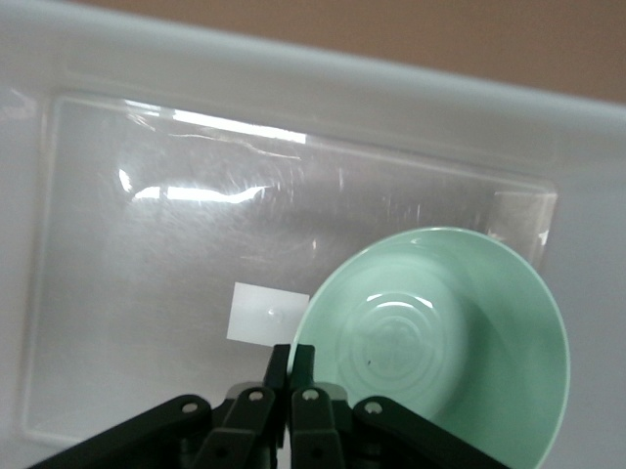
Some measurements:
(1) Estimate how far from the lens the point at (387, 335) is. A rough figure will do.
Solution: 19 centimetres
(2) The point at (90, 379) or the bowl seen at (440, 343), farther from camera?
Solution: the point at (90, 379)
(3) Who's farther from the camera here, the point at (166, 405) or the point at (230, 241)?
Solution: the point at (230, 241)
(4) From the camera, how far is the point at (135, 402)? A rough figure will do.
Solution: 23 centimetres
(5) What depth would a depth sensor at the camera report for the point at (119, 384)? A rough figure will do.
Solution: 23 centimetres
(6) Tell me how far into the scene the point at (187, 292) sits, measured from the camera. A rough figure will do.
Solution: 23 centimetres
(7) How far do you reckon the bowl seen at (440, 343) is from the point at (119, 384)? A rough figure will do.
Solution: 19 centimetres
(8) How far are the point at (166, 405) and the point at (90, 379) from each other? A rough figure will do.
Solution: 16 centimetres
